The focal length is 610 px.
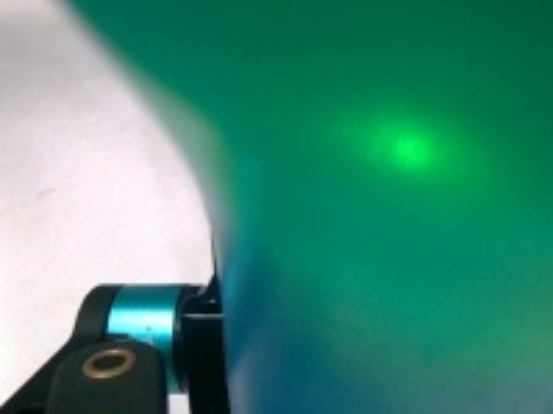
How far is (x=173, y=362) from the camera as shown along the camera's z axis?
86mm

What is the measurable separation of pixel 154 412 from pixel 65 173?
0.232 m

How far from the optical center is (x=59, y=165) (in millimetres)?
283

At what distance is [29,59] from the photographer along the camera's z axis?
1.124ft

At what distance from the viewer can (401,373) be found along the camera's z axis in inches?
2.43

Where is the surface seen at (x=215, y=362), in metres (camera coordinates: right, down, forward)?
(-0.008, 0.022, 0.086)

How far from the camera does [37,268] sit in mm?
243

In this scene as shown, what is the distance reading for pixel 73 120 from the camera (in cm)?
30.5

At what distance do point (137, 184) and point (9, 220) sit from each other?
5.2 cm

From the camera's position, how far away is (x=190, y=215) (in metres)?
0.259

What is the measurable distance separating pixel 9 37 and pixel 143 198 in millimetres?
158

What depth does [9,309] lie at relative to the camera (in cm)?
23.0

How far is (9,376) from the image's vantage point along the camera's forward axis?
0.693 ft

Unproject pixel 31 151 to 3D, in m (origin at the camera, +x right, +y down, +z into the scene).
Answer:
(-0.111, -0.025, 0.290)

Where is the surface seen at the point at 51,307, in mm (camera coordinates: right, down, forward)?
(-81, 37, 230)

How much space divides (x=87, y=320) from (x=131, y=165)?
0.201 metres
